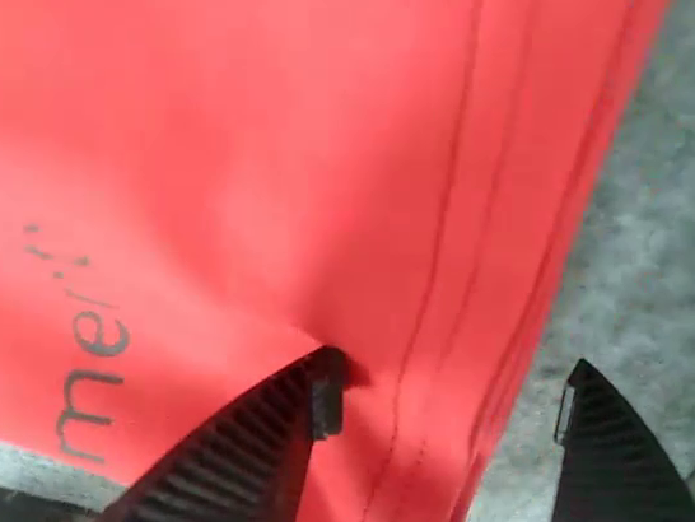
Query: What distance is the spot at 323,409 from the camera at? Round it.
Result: approx. 12 cm
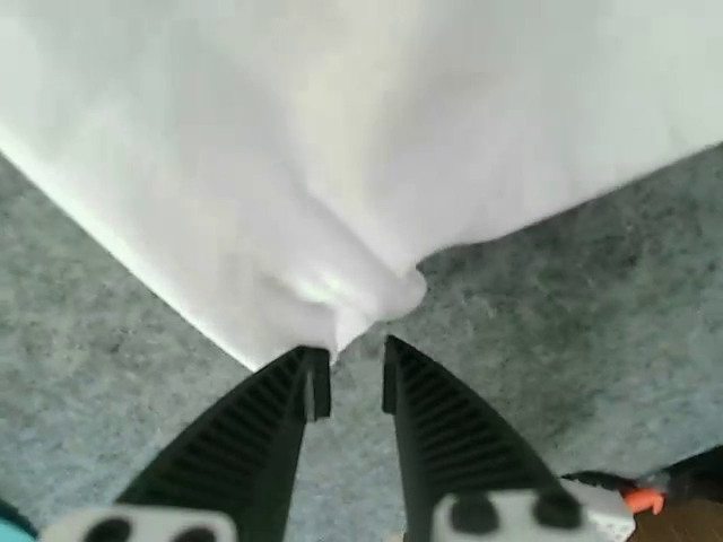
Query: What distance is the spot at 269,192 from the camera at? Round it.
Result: approx. 12 cm
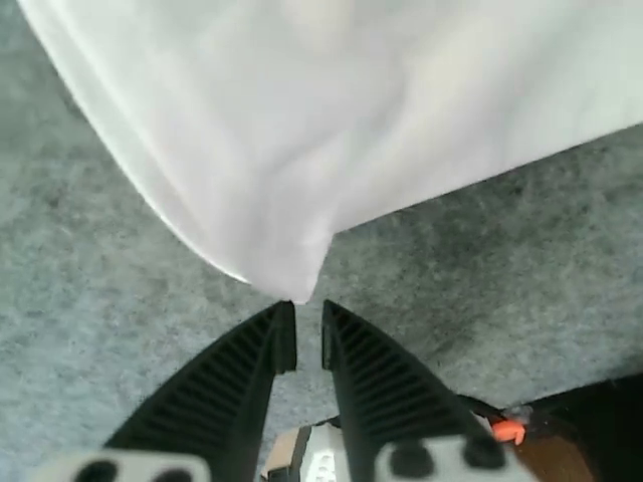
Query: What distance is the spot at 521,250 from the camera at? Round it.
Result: approx. 17 cm
